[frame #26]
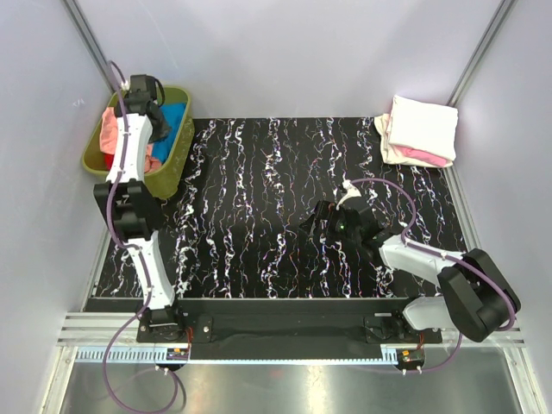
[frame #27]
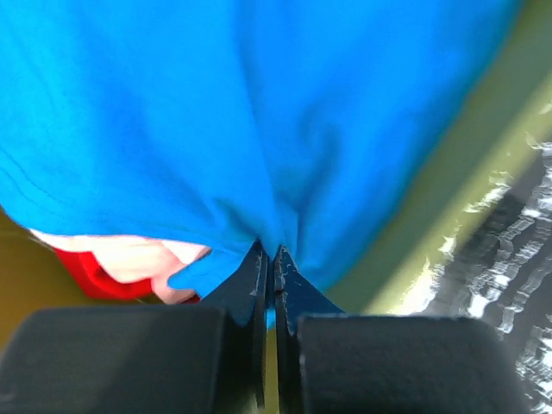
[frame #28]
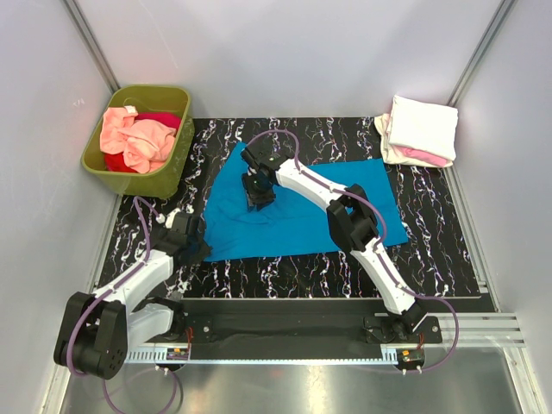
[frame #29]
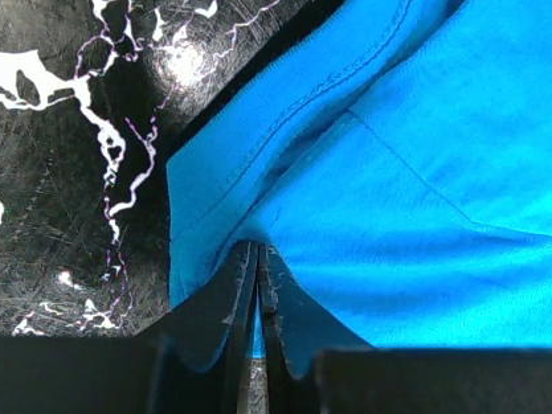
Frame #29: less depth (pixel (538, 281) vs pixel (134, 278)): pixel (134, 278)
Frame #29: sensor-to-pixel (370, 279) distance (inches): 6
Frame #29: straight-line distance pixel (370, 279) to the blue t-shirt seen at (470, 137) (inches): 2
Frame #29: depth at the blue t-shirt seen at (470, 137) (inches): 6
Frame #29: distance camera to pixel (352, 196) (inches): 6
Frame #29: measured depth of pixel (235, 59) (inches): 5
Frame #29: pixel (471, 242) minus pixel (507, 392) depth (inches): 5
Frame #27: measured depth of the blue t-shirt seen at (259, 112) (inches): 6
